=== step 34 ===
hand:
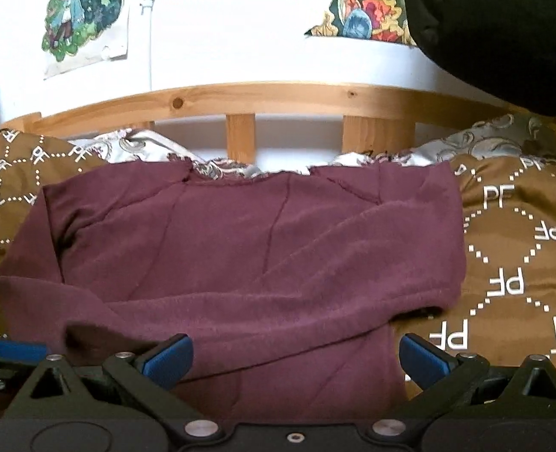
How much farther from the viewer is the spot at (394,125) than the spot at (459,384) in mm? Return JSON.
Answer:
{"estimate_mm": 410}
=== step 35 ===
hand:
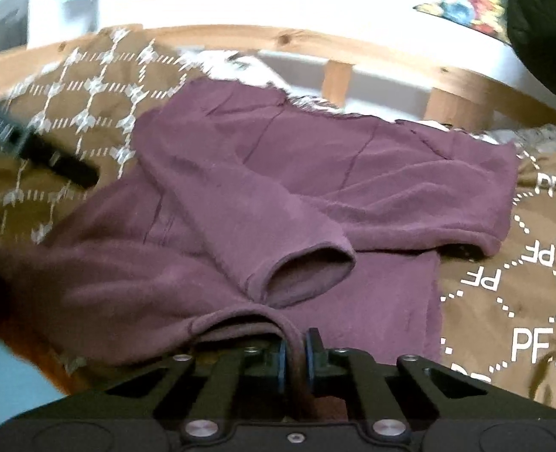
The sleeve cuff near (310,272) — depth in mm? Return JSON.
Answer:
{"estimate_mm": 226}
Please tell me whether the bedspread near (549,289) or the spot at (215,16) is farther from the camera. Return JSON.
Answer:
{"estimate": "spot at (215,16)"}
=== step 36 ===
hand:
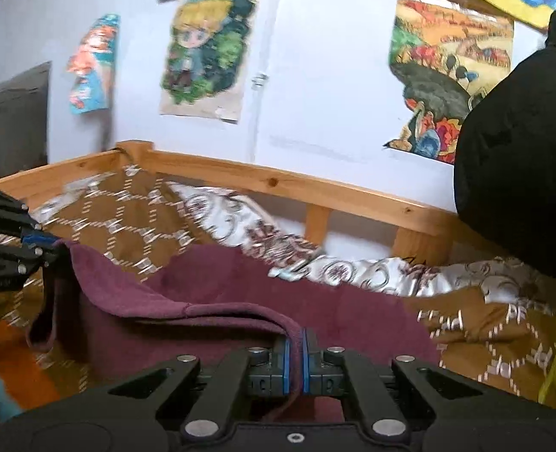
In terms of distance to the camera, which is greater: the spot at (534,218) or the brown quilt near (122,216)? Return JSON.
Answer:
{"estimate": "brown quilt near (122,216)"}
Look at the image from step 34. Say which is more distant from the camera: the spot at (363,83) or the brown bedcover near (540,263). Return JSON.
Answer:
{"estimate": "spot at (363,83)"}
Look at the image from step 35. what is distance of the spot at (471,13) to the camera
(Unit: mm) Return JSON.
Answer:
{"estimate_mm": 414}
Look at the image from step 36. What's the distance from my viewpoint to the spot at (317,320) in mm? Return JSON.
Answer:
{"estimate_mm": 421}
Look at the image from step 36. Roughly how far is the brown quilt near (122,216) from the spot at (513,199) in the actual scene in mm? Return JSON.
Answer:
{"estimate_mm": 623}
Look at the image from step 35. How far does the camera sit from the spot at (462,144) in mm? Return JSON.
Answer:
{"estimate_mm": 323}
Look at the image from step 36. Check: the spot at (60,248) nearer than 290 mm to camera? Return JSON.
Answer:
{"estimate": true}
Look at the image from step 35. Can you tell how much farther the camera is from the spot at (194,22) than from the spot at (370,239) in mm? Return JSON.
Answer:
{"estimate_mm": 369}
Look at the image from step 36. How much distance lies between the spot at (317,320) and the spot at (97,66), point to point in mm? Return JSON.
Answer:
{"estimate_mm": 902}
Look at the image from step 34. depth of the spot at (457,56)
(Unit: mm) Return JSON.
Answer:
{"estimate_mm": 247}
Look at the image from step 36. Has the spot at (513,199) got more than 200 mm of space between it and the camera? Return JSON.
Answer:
{"estimate": true}
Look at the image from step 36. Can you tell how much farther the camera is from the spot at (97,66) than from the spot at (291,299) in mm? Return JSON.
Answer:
{"estimate_mm": 290}
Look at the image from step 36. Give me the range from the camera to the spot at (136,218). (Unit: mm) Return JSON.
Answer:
{"estimate_mm": 577}
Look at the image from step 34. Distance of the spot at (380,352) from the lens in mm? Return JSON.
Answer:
{"estimate_mm": 188}
